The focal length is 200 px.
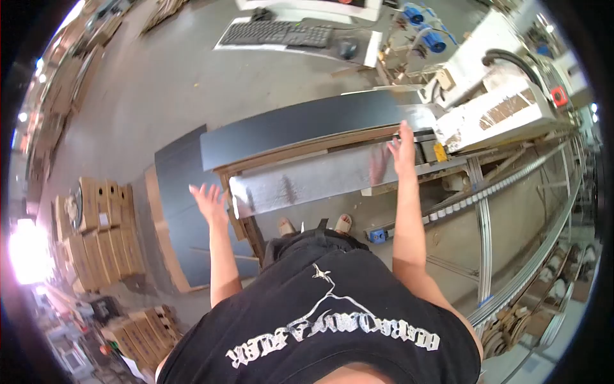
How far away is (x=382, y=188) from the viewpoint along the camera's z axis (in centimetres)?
91.8

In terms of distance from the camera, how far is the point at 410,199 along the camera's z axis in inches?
17.02

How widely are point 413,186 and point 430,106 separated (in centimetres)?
38.1

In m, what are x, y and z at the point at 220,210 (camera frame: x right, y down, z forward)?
(-0.241, 0.042, 0.499)

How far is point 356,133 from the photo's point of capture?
513 mm

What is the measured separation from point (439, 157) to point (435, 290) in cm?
45.5

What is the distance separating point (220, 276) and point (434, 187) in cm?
178.4

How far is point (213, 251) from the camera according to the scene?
0.432 meters

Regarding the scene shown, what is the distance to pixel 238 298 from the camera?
241 mm

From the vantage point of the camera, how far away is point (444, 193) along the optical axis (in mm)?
1551

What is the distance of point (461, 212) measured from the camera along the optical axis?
133.7 cm

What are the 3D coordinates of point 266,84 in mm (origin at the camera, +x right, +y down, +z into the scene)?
(-390, -1025, 1592)

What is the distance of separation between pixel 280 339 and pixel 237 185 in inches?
20.77

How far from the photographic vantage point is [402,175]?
0.453 metres

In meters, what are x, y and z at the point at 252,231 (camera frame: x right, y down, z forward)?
(-0.409, 0.267, 1.376)

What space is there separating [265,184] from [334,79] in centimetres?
141.4

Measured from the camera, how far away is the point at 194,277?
1190 mm

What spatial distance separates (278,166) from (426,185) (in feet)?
4.882
